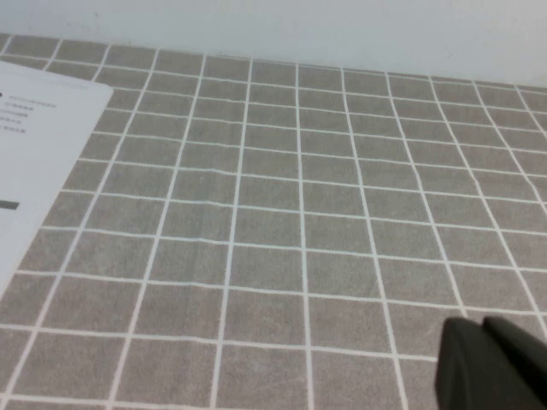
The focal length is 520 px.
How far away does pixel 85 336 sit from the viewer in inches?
11.12

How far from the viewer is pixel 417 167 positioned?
0.449 m

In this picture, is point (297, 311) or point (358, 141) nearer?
point (297, 311)

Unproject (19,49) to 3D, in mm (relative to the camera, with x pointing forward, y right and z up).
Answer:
(518, -250, 165)

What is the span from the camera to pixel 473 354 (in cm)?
9.5

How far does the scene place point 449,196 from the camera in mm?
423

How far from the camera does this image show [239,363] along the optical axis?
0.281 meters

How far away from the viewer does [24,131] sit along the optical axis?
407 mm

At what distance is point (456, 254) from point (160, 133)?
0.837ft

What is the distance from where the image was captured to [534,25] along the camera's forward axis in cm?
54.8

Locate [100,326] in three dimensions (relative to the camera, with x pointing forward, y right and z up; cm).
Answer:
(28.8, -9.5, -6.1)

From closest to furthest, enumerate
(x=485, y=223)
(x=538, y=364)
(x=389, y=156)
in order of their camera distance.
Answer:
(x=538, y=364) → (x=485, y=223) → (x=389, y=156)

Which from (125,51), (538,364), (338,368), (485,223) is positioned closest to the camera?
(538,364)

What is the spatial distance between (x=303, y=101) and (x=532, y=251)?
9.80 inches

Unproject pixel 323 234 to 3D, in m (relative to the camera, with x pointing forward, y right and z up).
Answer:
(0.368, 0.037, -0.013)

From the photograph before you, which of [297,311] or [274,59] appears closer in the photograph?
[297,311]

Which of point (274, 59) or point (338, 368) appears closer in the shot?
point (338, 368)

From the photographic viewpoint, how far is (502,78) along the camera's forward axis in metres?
0.590

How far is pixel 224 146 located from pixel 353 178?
0.364ft

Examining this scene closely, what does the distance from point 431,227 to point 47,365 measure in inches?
10.74

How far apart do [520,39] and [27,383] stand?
56.0 centimetres

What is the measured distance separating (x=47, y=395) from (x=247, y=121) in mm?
292

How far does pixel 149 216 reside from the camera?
36.0cm
